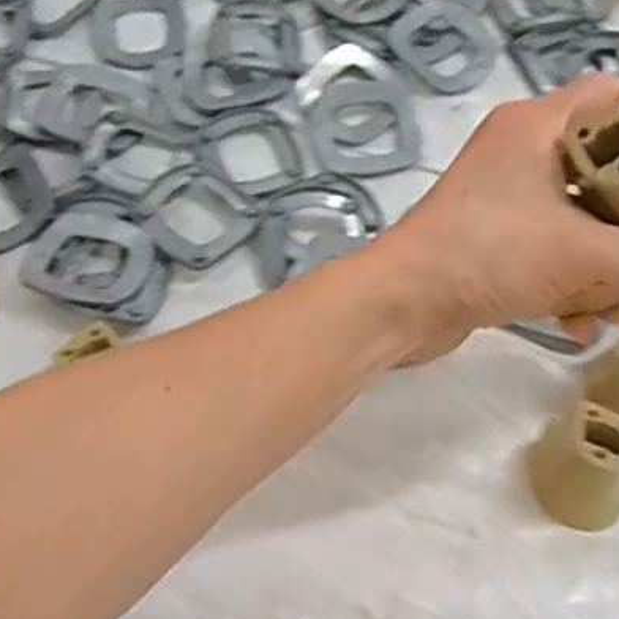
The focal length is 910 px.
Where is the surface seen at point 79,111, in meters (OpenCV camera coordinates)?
(-0.136, -0.117, 0.523)

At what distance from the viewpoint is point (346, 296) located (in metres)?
0.287

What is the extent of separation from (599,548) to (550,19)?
33.3 cm

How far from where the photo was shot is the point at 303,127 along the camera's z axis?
20.61 inches

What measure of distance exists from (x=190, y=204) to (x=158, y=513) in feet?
0.870

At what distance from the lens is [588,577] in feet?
1.286

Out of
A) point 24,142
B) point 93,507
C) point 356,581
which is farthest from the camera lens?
point 24,142

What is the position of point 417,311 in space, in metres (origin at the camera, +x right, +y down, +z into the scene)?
(0.035, 0.001, 0.295)

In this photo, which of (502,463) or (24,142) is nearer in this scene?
(502,463)

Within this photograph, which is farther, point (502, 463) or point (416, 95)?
point (416, 95)

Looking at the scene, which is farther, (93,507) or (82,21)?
(82,21)

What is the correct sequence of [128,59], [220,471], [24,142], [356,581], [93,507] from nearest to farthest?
1. [93,507]
2. [220,471]
3. [356,581]
4. [24,142]
5. [128,59]

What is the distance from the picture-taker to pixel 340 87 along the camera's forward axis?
53.1cm

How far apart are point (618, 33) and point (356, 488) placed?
13.38 inches

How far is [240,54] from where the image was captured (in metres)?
0.551

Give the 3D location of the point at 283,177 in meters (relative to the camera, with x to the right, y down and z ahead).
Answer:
(-0.015, -0.075, 0.510)

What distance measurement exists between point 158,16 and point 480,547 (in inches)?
14.97

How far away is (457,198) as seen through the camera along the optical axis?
30.7cm

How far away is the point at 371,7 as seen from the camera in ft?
1.892

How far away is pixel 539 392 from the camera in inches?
17.38

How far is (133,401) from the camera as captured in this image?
0.256 m

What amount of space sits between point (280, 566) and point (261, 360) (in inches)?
5.72

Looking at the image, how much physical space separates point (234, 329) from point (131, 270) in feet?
0.645
